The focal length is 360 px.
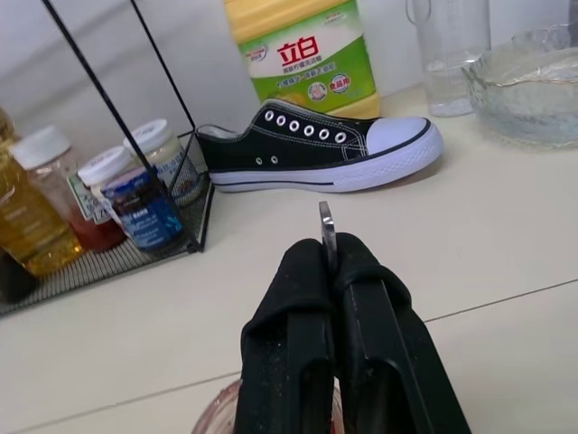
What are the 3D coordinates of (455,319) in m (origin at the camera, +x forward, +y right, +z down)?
(0.206, 0.098, 0.059)

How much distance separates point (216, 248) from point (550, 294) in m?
0.274

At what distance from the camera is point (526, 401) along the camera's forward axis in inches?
6.32

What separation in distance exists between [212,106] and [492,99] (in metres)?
0.377

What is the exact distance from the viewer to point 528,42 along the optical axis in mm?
388

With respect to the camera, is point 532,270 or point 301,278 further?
point 532,270

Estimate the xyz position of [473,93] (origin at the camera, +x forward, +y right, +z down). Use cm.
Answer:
(32.9, 17.3, -11.5)

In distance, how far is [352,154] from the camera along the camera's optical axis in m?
0.336

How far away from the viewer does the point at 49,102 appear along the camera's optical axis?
1.748 feet

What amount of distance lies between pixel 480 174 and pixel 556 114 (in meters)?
0.070

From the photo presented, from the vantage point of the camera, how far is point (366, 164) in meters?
0.329

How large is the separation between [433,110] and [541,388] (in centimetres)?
34.7

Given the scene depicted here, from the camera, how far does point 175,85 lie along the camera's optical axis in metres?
0.515

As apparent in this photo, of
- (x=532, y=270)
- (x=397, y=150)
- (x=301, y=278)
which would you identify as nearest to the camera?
(x=301, y=278)

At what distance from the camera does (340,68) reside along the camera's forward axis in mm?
420

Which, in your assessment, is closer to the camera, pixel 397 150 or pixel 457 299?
pixel 457 299

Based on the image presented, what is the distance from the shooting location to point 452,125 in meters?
0.398

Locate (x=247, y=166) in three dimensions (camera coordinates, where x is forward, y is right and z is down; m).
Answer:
(0.418, -0.045, -0.059)

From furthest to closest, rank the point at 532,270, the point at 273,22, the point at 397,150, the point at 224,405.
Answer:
1. the point at 273,22
2. the point at 397,150
3. the point at 532,270
4. the point at 224,405

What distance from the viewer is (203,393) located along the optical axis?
0.742ft

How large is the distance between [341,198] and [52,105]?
47.3cm

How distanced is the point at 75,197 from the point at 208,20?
0.959 ft

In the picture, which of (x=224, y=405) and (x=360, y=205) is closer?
(x=224, y=405)
